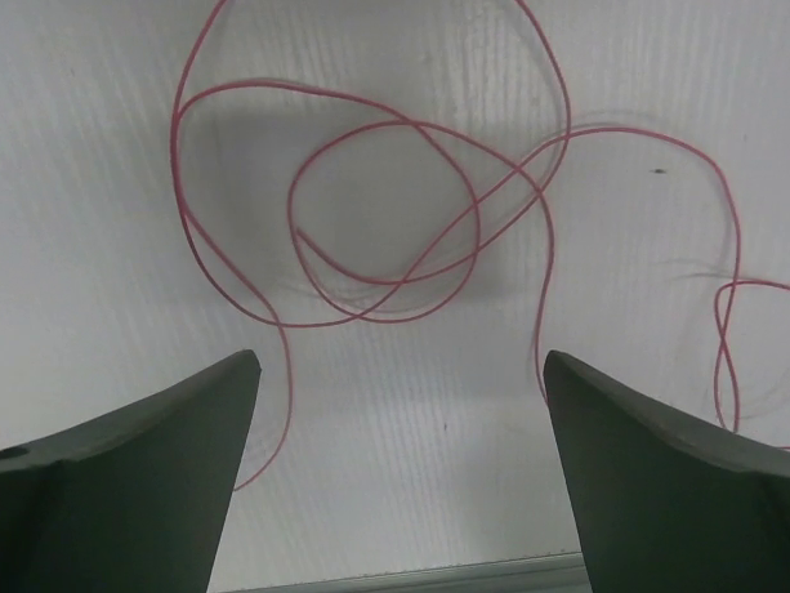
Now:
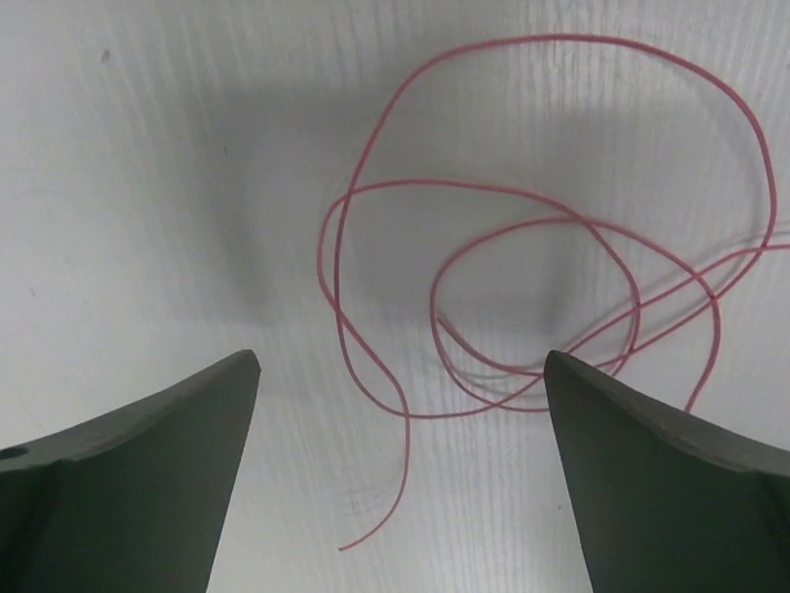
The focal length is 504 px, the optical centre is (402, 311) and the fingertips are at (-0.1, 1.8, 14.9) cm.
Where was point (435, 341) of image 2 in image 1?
[298, 255]
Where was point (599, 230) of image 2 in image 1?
[428, 131]
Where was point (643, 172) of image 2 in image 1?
[456, 72]
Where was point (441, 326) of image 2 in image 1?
[301, 239]
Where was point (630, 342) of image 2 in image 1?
[475, 239]
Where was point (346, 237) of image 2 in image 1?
[188, 144]
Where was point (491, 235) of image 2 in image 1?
[333, 142]
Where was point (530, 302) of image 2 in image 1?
[379, 208]
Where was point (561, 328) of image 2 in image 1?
[411, 231]
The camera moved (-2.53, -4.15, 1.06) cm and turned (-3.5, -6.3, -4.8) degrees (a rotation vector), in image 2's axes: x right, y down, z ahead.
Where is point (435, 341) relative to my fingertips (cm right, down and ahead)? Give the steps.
Same point in image 1: (298, 255)
Lens distortion: small
Corrected for the turn = (298, 255) rotated by (3.5, 6.3, 4.8) degrees = (360, 219)
Disparity in y = 219 - 341 = -122 px
Pixels from centre = 219 - 311 = -92 px
Depth = (focal length * move down - pixels from centre * move ahead) / disparity = (504 * (-4.15) - (-92) * 1.06) / (-122) = (-2091.6 - (-97.52)) / (-122) = -1994.08 / (-122) = 16.3 cm
Right of the camera = (x - centre x) * depth / focal length = (435 - 402) * 16.3 / 504 = 1.1 cm
Down from the camera = (y - centre y) * depth / focal length = (341 - 311) * 16.3 / 504 = 1.0 cm
Offset = (right, down, depth) - fingertips = (1.1, 1.0, 16.3) - (-0.1, 1.8, 14.9) = (1.2, -0.8, 1.4) cm
Between the fingers? maybe
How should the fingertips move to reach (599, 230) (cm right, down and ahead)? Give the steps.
Same point in image 1: (428, 131)
Lens distortion: small
Corrected for the turn = (428, 131) rotated by (3.5, 6.3, 4.8) degrees = (502, 98)
Disparity in y = 98 - 230 = -132 px
Pixels from centre = 98 - 311 = -213 px
Depth = (focal length * move down - pixels from centre * move ahead) / disparity = (504 * (-4.15) - (-213) * 1.06) / (-132) = (-2091.6 - (-225.78)) / (-132) = -1865.82 / (-132) = 14.1 cm
Right of the camera = (x - centre x) * depth / focal length = (599 - 402) * 14.1 / 504 = 5.5 cm
Down from the camera = (y - centre y) * depth / focal length = (230 - 311) * 14.1 / 504 = -2.3 cm
Offset = (right, down, depth) - fingertips = (5.5, -2.3, 14.1) - (-0.1, 1.8, 14.9) = (5.6, -4.1, -0.8) cm
Between the fingers? no
